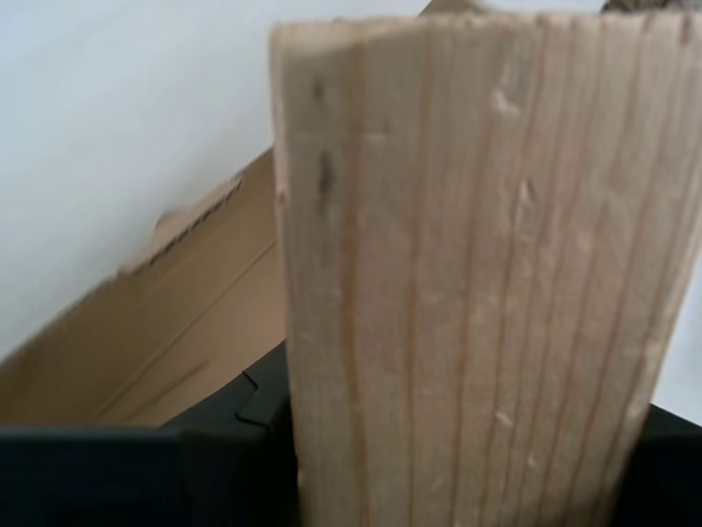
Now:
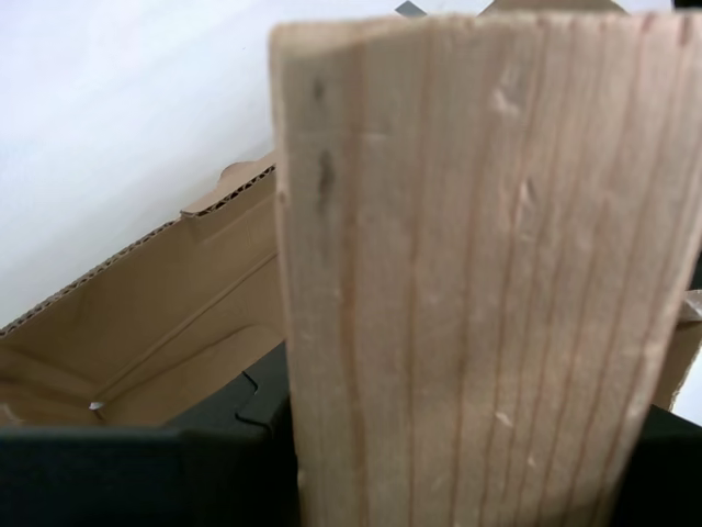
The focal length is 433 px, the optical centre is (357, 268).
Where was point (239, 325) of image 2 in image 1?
[196, 364]
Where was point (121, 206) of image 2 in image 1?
[61, 257]
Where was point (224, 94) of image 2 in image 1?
[158, 131]
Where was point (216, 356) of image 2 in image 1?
[176, 399]
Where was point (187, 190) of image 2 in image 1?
[129, 233]
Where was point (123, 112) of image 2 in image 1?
[53, 159]
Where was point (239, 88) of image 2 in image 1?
[173, 122]
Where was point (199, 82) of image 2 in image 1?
[130, 121]
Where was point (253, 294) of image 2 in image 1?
[208, 331]
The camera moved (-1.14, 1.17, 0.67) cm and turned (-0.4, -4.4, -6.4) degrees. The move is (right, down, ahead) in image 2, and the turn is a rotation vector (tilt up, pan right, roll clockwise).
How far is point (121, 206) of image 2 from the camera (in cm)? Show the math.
Same point in image 1: (61, 257)
Lens distortion: small
With the camera's turn undone = (61, 257) rotated by (0.4, 4.4, 6.4) degrees = (110, 225)
Parallax in y = 225 - 206 = 19 px
Pixels from centre = 225 - 268 = -43 px
Depth = (focal length × move down - pixels from centre × move ahead) / parallax = (433 × 1.17 - (-43) × 0.67) / 19 = (506.61 - (-28.81)) / 19 = 535.42 / 19 = 28.2 cm
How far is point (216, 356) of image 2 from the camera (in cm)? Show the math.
Same point in image 1: (176, 399)
Lens distortion: small
With the camera's turn undone = (176, 399) rotated by (0.4, 4.4, 6.4) degrees = (201, 373)
Parallax in y = 373 - 356 = 17 px
Pixels from centre = 373 - 268 = 105 px
Depth = (focal length × move down - pixels from centre × move ahead) / parallax = (433 × 1.17 - 105 × 0.67) / 17 = (506.61 - 70.35) / 17 = 436.26 / 17 = 25.7 cm
